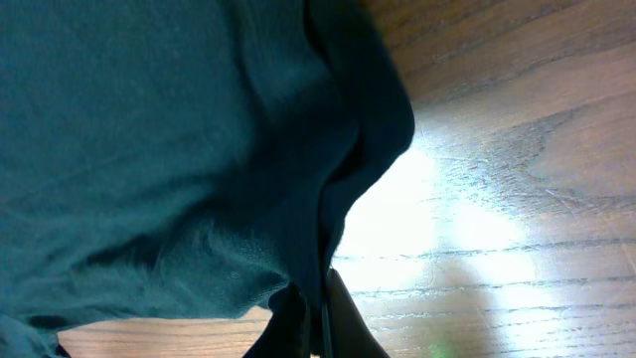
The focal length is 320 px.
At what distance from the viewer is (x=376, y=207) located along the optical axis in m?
0.139

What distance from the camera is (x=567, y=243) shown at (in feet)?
0.406

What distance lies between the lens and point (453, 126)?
0.113 metres

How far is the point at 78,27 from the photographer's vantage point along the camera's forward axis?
0.410ft

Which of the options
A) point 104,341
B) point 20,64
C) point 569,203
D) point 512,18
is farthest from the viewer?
point 104,341

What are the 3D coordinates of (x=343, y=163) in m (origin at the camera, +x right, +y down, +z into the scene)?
(0.011, -0.005, 0.122)

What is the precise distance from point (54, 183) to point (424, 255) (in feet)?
0.663

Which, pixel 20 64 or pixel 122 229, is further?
pixel 122 229

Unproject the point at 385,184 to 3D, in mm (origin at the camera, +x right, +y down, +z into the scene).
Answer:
(29, 3, 132)

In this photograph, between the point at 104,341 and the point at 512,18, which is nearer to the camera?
the point at 512,18

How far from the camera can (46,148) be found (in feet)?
0.547

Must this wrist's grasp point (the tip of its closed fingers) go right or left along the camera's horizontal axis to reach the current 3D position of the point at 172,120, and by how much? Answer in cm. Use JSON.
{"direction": "left", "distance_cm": 6.2}

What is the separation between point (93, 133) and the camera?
0.154 meters

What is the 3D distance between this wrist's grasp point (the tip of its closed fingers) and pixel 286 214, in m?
0.041

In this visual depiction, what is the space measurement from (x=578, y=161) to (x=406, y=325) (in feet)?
0.369

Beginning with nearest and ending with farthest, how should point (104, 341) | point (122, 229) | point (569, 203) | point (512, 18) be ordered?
point (512, 18), point (569, 203), point (122, 229), point (104, 341)

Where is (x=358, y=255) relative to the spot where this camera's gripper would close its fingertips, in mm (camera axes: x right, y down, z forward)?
(21, 2, 60)

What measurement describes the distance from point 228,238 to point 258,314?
0.269 ft

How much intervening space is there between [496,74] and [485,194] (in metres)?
0.045

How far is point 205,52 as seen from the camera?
11.9 centimetres

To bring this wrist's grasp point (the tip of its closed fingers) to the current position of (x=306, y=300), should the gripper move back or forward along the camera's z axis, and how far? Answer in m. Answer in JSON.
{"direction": "back", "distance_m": 0.021}

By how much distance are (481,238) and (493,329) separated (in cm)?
5.8

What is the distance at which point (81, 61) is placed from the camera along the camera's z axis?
0.437 ft

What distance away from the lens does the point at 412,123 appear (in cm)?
11.4

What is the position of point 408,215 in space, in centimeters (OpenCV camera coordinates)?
(4.0, 1.6, 13.6)

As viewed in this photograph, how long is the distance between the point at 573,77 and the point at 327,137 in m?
0.079
